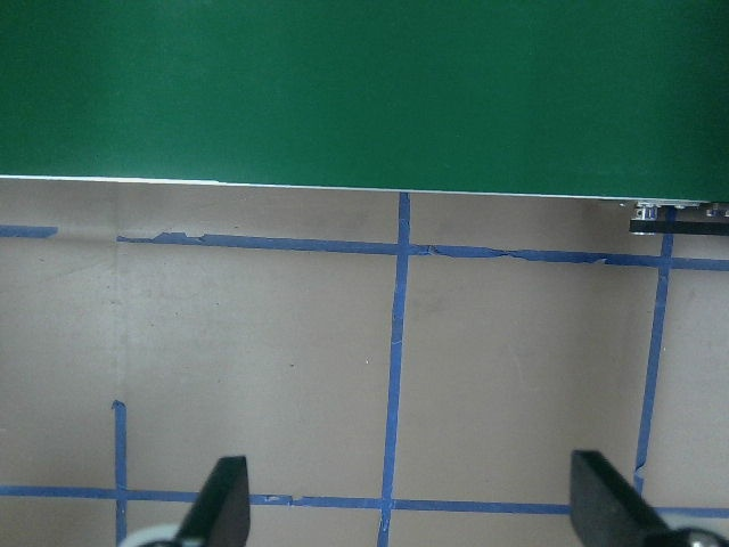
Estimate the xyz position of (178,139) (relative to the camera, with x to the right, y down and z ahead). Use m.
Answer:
(-0.138, -0.093, 0.377)

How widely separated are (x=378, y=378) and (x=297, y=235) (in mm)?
148

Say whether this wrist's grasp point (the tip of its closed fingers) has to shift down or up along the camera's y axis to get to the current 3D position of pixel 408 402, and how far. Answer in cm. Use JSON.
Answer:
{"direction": "down", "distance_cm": 6.1}

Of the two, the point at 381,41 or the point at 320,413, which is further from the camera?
the point at 320,413

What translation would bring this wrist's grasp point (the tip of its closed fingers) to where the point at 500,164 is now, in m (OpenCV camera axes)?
(0.083, -0.137, 0.223)

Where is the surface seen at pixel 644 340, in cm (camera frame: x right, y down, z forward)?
(24.7, 6.4, 47.7)

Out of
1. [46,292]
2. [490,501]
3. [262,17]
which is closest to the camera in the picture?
[262,17]

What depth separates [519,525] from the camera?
19.49 inches

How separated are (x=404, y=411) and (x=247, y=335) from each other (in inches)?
6.21

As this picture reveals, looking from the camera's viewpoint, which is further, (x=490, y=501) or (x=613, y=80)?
(x=490, y=501)

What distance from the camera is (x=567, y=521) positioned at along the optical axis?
0.50m

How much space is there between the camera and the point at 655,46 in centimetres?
37.8

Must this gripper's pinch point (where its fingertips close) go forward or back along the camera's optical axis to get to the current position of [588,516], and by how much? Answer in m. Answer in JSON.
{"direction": "back", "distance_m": 0.026}

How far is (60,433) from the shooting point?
0.47 meters

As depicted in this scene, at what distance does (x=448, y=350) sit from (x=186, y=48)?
0.32 meters

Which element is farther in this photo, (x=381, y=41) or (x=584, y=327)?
(x=584, y=327)

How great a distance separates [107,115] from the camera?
1.227 ft

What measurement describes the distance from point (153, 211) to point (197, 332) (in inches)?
4.40

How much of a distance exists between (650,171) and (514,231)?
4.62 inches

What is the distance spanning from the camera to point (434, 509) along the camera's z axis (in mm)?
491

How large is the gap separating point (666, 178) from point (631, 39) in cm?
10.4

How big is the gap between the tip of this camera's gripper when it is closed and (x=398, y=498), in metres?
0.36

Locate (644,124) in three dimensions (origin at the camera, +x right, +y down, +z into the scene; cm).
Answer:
(19.9, -10.6, 38.3)

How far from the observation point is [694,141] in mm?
386

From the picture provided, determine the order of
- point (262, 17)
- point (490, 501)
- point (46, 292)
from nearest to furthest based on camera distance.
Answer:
1. point (262, 17)
2. point (46, 292)
3. point (490, 501)

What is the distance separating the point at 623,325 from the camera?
0.47 metres

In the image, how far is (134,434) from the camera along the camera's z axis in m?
0.48
